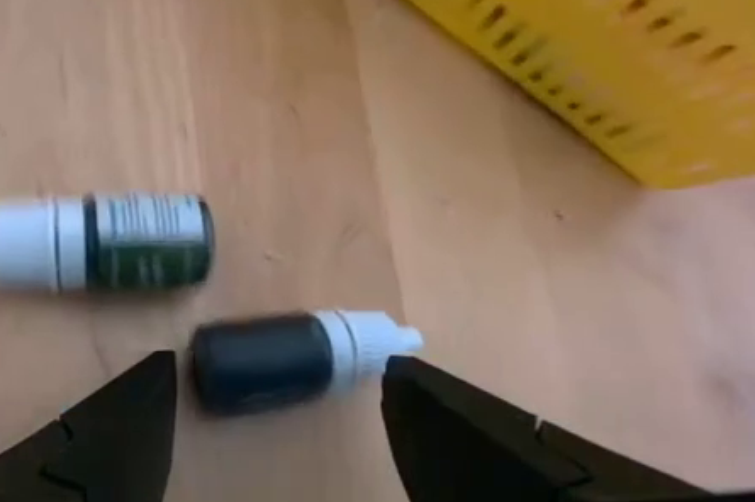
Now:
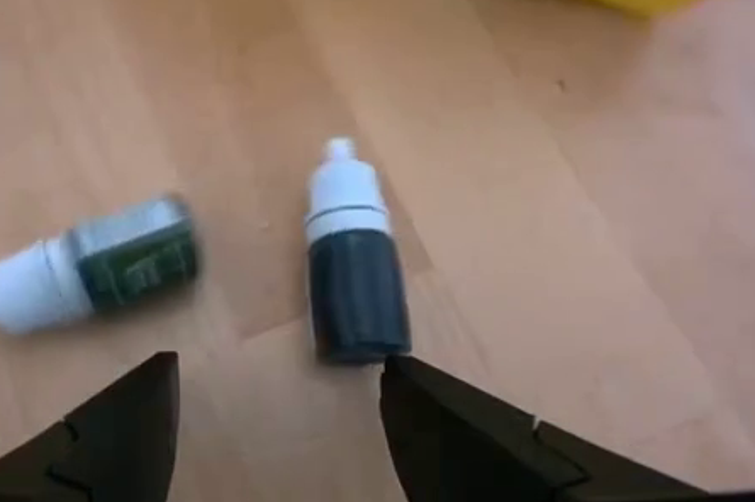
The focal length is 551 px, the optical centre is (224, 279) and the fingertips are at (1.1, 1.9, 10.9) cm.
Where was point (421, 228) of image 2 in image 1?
[408, 302]
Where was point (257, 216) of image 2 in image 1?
[266, 243]
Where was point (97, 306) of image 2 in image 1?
[90, 282]
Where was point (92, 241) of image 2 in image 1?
[110, 220]
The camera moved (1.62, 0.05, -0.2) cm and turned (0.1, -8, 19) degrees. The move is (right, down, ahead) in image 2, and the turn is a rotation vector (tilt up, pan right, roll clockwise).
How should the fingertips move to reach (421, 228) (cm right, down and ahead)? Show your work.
Match in image 1: (408, 302)
Lens distortion: small
Corrected for the turn = (408, 302) rotated by (-0.1, 8, -19) degrees = (494, 226)
Shift in x = 494 − 421 = 73 px
Pixels from centre = 494 − 224 = 270 px
Depth = (focal length × move right − pixels from centre × move ahead) ÷ shift = (551 × 1.62 − 270 × (-0.2)) ÷ 73 = (892.62 − (-54)) ÷ 73 = 946.62 ÷ 73 = 13.0 cm
Right of the camera = (x − centre x) × depth ÷ focal length = (421 − 224) × 13.0 ÷ 551 = 4.6 cm
Down from the camera = (y − centre y) × depth ÷ focal length = (228 − 279) × 13.0 ÷ 551 = -1.2 cm
From the fingertips = (right, down, depth) − fingertips = (4.6, -1.2, 13.0) − (1.1, 1.9, 10.9) = (3.5, -3.1, 2.1) cm
Between the fingers? no
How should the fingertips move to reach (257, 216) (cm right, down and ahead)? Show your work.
Match in image 1: (266, 243)
Lens distortion: small
Corrected for the turn = (266, 243) rotated by (-0.1, 8, -19) degrees = (329, 219)
Shift in x = 329 − 257 = 72 px
Pixels from centre = 329 − 224 = 105 px
Depth = (focal length × move right − pixels from centre × move ahead) ÷ shift = (551 × 1.62 − 105 × (-0.2)) ÷ 72 = (892.62 − (-21)) ÷ 72 = 913.62 ÷ 72 = 12.7 cm
Right of the camera = (x − centre x) × depth ÷ focal length = (257 − 224) × 12.7 ÷ 551 = 0.8 cm
Down from the camera = (y − centre y) × depth ÷ focal length = (216 − 279) × 12.7 ÷ 551 = -1.5 cm
From the fingertips = (right, down, depth) − fingertips = (0.8, -1.5, 12.7) − (1.1, 1.9, 10.9) = (-0.3, -3.4, 1.8) cm
Between the fingers? no
